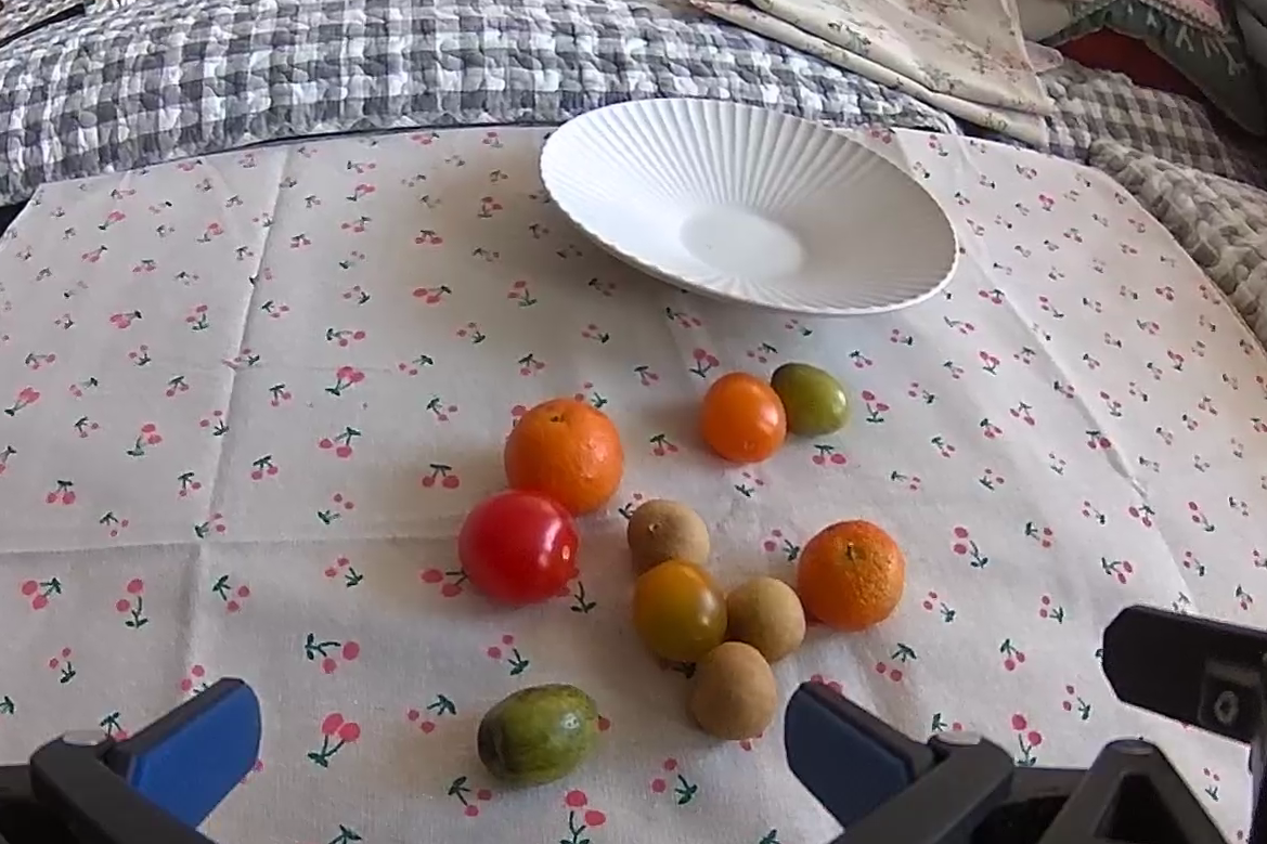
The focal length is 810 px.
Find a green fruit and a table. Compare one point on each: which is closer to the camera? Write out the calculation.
Green fruit: pixel (539, 732), depth ≈ 21.6 cm
Table: pixel (100, 441), depth ≈ 30.4 cm
Depths: 21.6 < 30.4
Answer: green fruit
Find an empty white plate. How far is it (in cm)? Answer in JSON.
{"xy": [858, 170], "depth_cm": 40.7}
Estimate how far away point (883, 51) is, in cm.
49.5
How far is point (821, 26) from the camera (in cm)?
49.1
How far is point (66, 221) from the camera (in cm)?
42.0
